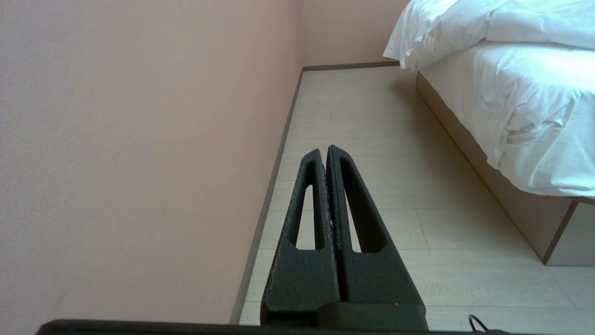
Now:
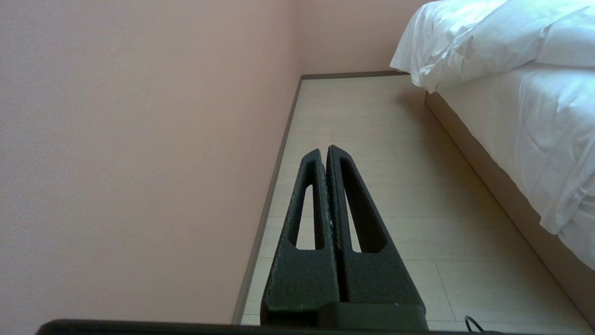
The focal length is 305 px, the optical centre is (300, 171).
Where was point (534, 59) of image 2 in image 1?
[485, 38]
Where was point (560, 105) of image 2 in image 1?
[498, 69]
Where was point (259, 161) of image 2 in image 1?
[268, 132]
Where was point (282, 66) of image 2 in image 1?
[286, 55]
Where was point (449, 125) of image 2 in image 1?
[435, 106]
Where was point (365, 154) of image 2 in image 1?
[360, 132]
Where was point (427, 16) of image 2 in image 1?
[414, 9]
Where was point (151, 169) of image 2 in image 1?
[201, 111]
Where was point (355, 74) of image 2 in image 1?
[353, 65]
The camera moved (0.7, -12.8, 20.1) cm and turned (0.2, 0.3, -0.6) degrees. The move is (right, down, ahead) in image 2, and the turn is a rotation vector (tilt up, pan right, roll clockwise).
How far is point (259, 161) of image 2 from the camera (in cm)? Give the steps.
In image 1: (268, 132)
Lens distortion: small
Without the rotation = (268, 132) rotated by (-0.2, -0.3, 0.6) degrees = (267, 133)
Disparity in y = 133 - 161 = -28 px
Pixels from centre = 133 - 171 = -38 px
Depth = (focal length * move down - pixels from centre * move ahead) / disparity = (305 * (-12.8) - (-38) * 20.1) / (-28) = (-3904 - (-763.8)) / (-28) = -3140.2 / (-28) = 112.1 cm
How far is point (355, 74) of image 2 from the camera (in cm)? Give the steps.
In image 1: (353, 65)
Lens distortion: small
Without the rotation = (353, 65) rotated by (-0.2, -0.3, 0.6) degrees = (352, 67)
Disparity in y = 67 - 74 = -7 px, too small to triangulate
Estimated depth: about 268.4 cm
